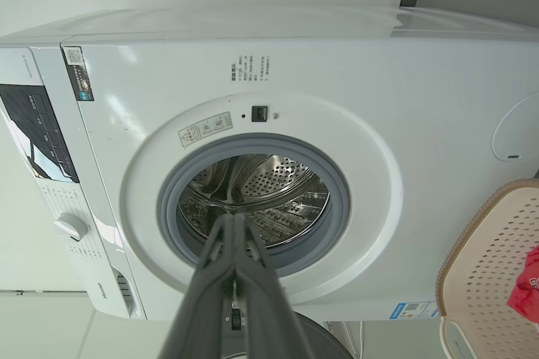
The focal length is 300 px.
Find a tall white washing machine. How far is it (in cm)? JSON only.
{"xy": [341, 121], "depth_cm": 42.4}
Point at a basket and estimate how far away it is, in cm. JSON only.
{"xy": [501, 358], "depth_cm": 44.8}
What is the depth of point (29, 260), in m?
1.536
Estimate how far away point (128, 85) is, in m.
0.380
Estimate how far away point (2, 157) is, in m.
1.166
